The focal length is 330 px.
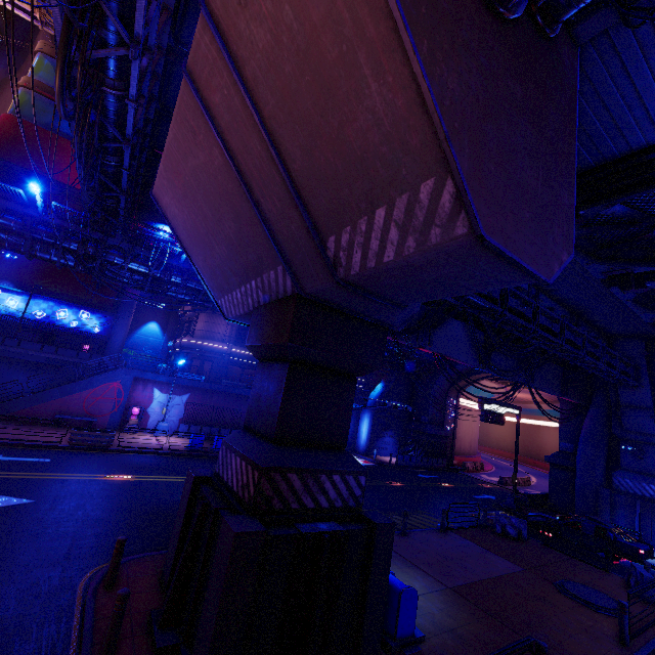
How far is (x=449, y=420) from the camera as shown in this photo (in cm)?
3981

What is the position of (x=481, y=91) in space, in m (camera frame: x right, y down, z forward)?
(1.88, -2.88, 3.99)

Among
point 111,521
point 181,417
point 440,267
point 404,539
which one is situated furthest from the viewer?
point 181,417

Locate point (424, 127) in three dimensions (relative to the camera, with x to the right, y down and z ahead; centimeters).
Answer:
(109, -225, 369)

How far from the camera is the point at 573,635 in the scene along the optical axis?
30.7 ft

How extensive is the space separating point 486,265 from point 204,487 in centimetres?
805

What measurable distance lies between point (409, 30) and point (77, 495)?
17.2 metres

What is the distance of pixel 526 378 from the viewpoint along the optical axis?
20375mm

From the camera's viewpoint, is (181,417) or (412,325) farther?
(181,417)

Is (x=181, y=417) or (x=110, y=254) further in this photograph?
(x=181, y=417)

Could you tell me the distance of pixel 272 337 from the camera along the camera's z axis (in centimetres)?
799

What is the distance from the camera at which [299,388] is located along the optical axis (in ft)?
26.0

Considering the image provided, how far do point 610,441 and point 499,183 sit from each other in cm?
2947

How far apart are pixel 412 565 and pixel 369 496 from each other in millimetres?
8828

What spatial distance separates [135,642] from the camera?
639 cm

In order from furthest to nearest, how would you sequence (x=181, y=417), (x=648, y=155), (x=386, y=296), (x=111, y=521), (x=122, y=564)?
(x=181, y=417)
(x=111, y=521)
(x=122, y=564)
(x=648, y=155)
(x=386, y=296)

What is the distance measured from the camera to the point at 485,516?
58.4ft

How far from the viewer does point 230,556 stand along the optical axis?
566cm

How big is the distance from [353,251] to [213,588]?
21.1 feet

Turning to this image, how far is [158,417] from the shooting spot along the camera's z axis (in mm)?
26891

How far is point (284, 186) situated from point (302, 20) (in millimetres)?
2307

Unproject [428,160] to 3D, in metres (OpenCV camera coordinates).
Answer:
(1.18, -1.96, 3.84)
